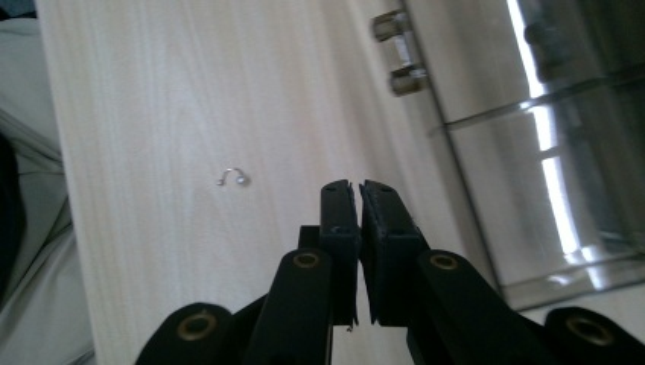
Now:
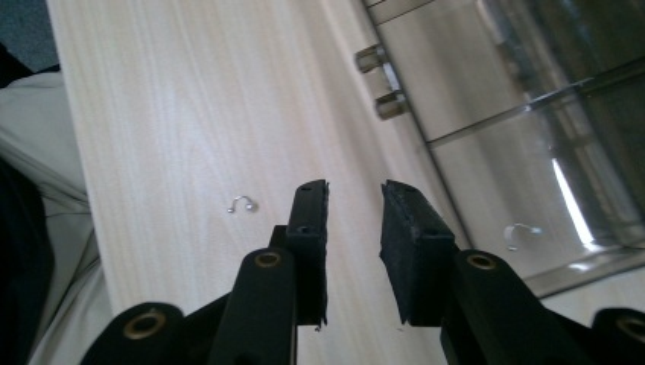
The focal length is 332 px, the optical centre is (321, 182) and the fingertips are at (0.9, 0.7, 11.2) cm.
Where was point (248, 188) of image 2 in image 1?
[241, 160]
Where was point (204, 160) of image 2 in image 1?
[194, 125]
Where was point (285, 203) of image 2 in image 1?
[281, 179]
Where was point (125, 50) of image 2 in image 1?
out of view
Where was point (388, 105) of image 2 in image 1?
[404, 80]
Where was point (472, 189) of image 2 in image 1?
[483, 180]
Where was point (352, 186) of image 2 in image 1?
[354, 167]
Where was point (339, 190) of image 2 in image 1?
[340, 171]
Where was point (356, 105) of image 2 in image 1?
[365, 79]
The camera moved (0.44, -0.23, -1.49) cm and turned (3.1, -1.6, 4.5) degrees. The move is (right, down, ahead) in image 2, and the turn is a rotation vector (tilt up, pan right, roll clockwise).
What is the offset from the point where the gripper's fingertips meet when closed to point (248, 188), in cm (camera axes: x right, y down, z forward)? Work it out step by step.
In image 1: (241, 160)
Lens distortion: small
With the camera's turn undone = (241, 160) rotated by (-3.1, 1.6, -4.5) degrees = (250, 184)
Disparity in y = 184 - 188 = -4 px, too small to triangulate
Depth by eye ≈ 19.2 cm
Right of the camera = (x - centre x) · depth / focal length = (248 - 321) · 19.2 / 332 = -4.2 cm
Down from the camera = (y - centre y) · depth / focal length = (188 - 182) · 19.2 / 332 = 0.3 cm
Offset = (right, down, depth) - fingertips = (-4.2, 0.3, 19.2) - (0.9, 0.7, 11.2) = (-5.1, -0.4, 8.0) cm
If I closed now, would that point be between the fingertips? no
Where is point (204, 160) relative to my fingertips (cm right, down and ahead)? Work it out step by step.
In image 1: (194, 125)
Lens distortion: small
With the camera's turn undone = (194, 125) rotated by (-3.1, 1.6, -4.5) degrees = (202, 153)
Disparity in y = 153 - 160 = -7 px, too small to triangulate
Depth by eye ≈ 19.5 cm
Right of the camera = (x - centre x) · depth / focal length = (204 - 321) · 19.5 / 332 = -6.9 cm
Down from the camera = (y - centre y) · depth / focal length = (160 - 182) · 19.5 / 332 = -1.3 cm
Offset = (right, down, depth) - fingertips = (-6.9, -1.3, 19.5) - (0.9, 0.7, 11.2) = (-7.8, -2.0, 8.3) cm
If I closed now, would that point be between the fingertips? no
